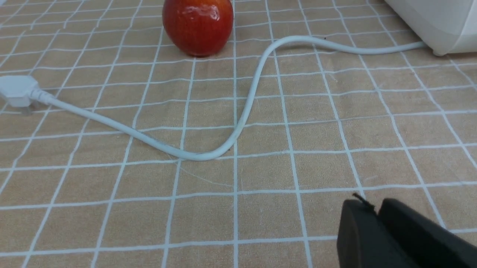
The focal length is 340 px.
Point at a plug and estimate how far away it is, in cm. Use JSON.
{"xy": [16, 91], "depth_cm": 30.3}
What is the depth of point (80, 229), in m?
0.229
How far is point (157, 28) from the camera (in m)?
0.439
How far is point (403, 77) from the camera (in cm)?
36.6
